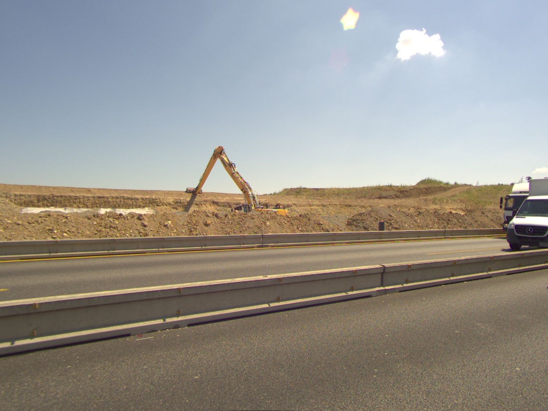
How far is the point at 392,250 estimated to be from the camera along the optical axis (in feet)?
39.1

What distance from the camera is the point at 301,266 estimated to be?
8412 mm

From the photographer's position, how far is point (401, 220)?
85.2 feet

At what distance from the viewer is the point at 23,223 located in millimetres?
13796

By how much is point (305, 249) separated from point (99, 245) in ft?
21.9

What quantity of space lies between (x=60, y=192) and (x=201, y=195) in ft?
50.0

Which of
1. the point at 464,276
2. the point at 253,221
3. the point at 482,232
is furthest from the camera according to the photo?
the point at 482,232

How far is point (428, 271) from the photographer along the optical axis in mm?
6975

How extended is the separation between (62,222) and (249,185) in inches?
733

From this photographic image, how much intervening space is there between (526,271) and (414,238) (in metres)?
8.51

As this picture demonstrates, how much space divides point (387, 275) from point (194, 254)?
18.7 feet

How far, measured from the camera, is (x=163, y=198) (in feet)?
128

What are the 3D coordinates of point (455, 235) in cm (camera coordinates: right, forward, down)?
(1013, 1921, 162)

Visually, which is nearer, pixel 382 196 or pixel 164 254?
pixel 164 254

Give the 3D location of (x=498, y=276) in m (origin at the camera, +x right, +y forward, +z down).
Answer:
(5.02, 7.72, 1.53)

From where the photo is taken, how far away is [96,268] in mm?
7480

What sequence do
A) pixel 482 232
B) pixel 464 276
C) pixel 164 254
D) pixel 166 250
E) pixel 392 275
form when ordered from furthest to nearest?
pixel 482 232, pixel 166 250, pixel 164 254, pixel 464 276, pixel 392 275

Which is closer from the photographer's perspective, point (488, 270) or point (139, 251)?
point (488, 270)

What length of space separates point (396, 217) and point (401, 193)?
5688cm

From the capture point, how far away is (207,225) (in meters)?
17.9

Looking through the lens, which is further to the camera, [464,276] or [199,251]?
[199,251]

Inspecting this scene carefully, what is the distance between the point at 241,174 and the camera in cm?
3303

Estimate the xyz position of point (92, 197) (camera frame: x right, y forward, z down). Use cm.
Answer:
(-1920, 3502, -80)
